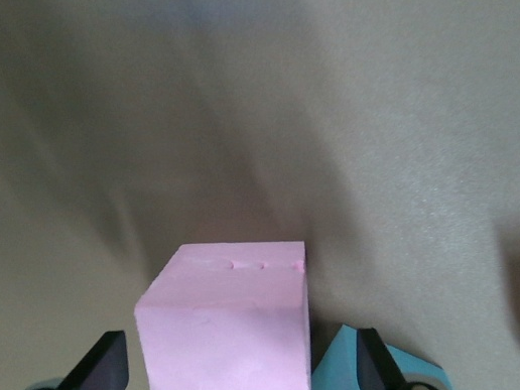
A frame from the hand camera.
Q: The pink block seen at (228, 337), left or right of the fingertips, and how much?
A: Estimate: 0.3 centimetres to the left.
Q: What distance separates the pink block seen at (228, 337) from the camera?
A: Estimated at 13.4 centimetres.
